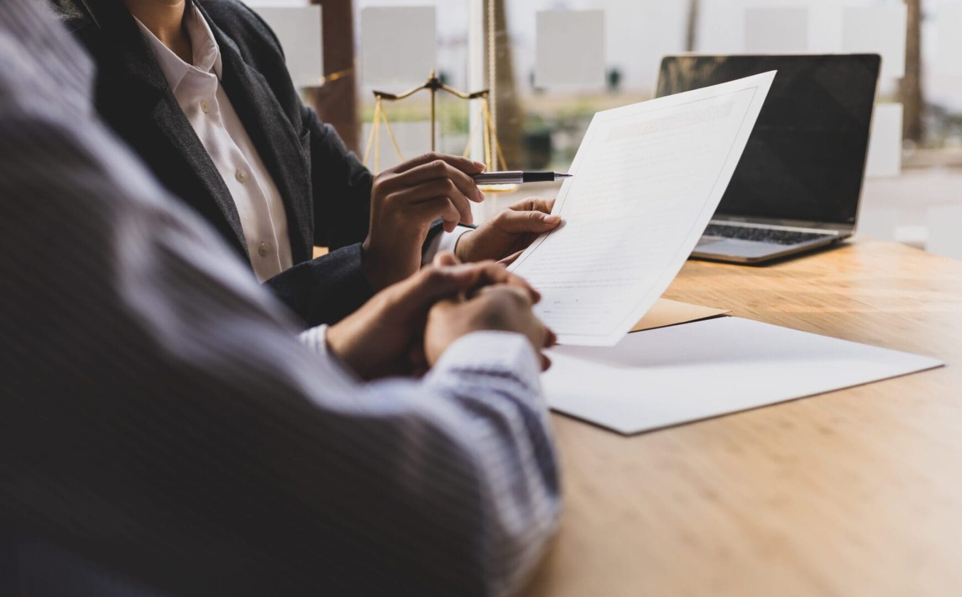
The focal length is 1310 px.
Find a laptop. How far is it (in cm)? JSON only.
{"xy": [789, 152], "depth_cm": 139.5}
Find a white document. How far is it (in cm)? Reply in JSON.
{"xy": [709, 372], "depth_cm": 91.1}
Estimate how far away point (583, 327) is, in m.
0.934
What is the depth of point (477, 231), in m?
1.161
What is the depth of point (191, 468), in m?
0.676
